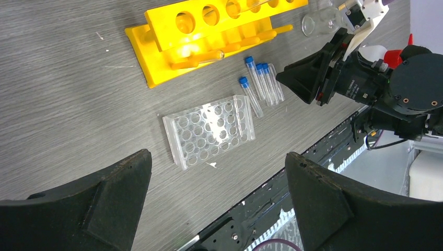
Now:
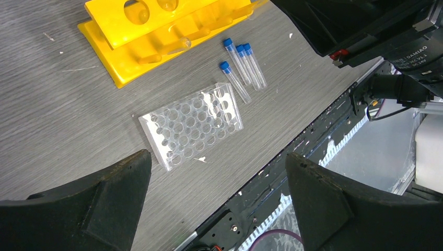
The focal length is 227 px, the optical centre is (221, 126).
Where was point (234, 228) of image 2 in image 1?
[235, 237]
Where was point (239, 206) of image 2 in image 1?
[241, 216]
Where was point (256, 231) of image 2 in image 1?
[254, 243]
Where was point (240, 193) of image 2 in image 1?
[243, 202]
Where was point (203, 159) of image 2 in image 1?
[214, 164]
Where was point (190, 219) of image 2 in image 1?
[195, 222]
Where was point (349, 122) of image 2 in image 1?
[349, 148]
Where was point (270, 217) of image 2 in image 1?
[269, 231]
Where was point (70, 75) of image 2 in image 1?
[111, 70]
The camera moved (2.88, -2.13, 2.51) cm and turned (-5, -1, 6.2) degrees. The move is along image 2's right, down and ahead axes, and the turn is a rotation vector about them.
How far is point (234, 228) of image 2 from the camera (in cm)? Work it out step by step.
In image 1: (235, 237)
Lens distortion: small
Corrected for the turn = (235, 237) rotated by (5, 1, -6.2) degrees = (249, 211)
Shift in y = 211 - 228 = -17 px
Pixels from centre = 211 - 126 = 85 px
Depth = (focal length × move down - pixels from centre × move ahead) / shift = (227 × (-2.13) - 85 × 2.51) / (-17) = (-483.51 - 213.35) / (-17) = -696.86 / (-17) = 41.0 cm
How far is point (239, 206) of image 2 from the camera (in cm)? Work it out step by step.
In image 1: (241, 216)
Lens distortion: small
Corrected for the turn = (241, 216) rotated by (5, 1, -6.2) degrees = (253, 191)
Shift in y = 191 - 206 = -15 px
Pixels from centre = 191 - 126 = 65 px
Depth = (focal length × move down - pixels from centre × move ahead) / shift = (227 × (-2.13) - 65 × 2.51) / (-15) = (-483.51 - 163.15) / (-15) = -646.66 / (-15) = 43.1 cm
